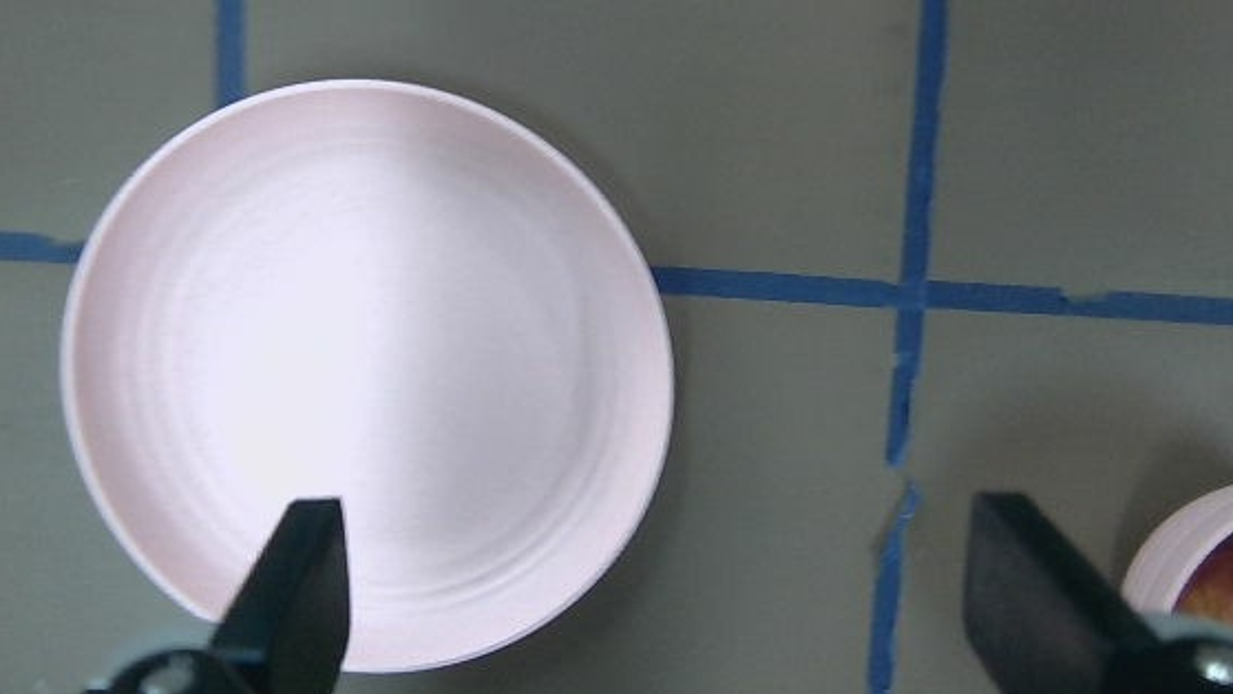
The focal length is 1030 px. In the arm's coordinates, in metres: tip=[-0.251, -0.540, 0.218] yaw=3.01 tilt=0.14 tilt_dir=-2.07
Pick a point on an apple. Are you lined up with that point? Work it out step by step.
Apple: at (1227, 591)
Spot straight below the gripper: (599, 347)
Error right in the image ≈ 0.205 m
Error up in the image ≈ -0.082 m
Image right, in the arm's axes = (cos(yaw), sin(yaw)) = (cos(3.01), sin(3.01)) = (-0.991, 0.131)
Image up, in the arm's axes = (-sin(yaw), cos(yaw)) = (-0.131, -0.991)
Move = error right × image right + error up × image up = 0.205 × (-0.991, 0.131) + (-0.082) × (-0.131, -0.991) = (-0.192, 0.108) m
Goal = tip + move = (-0.251, -0.540) + (-0.192, 0.108) = (-0.443, -0.432) m
Length of the move = √((-0.192)² + 0.108²) = 0.220 m
Lined up (within 0.02 m)? 0.220 ≥ 0.02, so no
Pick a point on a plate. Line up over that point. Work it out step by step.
Plate: at (356, 292)
Spot straight below the gripper: (599, 347)
Error right in the image ≈ -0.083 m
Error up in the image ≈ 0.019 m
Image right, in the arm's axes = (cos(yaw), sin(yaw)) = (cos(3.01), sin(3.01)) = (-0.991, 0.131)
Image up, in the arm's axes = (-sin(yaw), cos(yaw)) = (-0.131, -0.991)
Move = error right × image right + error up × image up = -0.083 × (-0.991, 0.131) + 0.019 × (-0.131, -0.991) = (0.080, -0.030) m
Goal = tip + move = (-0.251, -0.540) + (0.080, -0.030) = (-0.171, -0.570) m
Length of the move = √(0.080² + (-0.030)²) = 0.085 m
Lined up before the move (within 0.02 m)? 0.085 ≥ 0.02, so no
